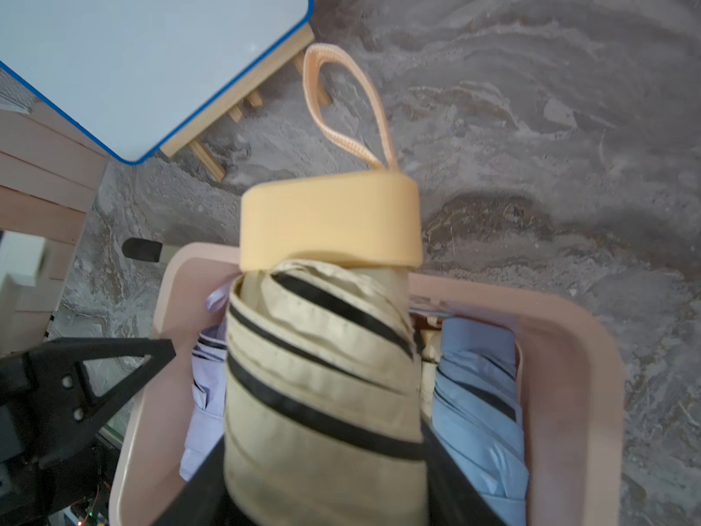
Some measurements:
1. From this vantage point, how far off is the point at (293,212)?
about 2.7 inches
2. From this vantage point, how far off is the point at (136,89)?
about 12.4 inches
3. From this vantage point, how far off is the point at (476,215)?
about 12.2 inches
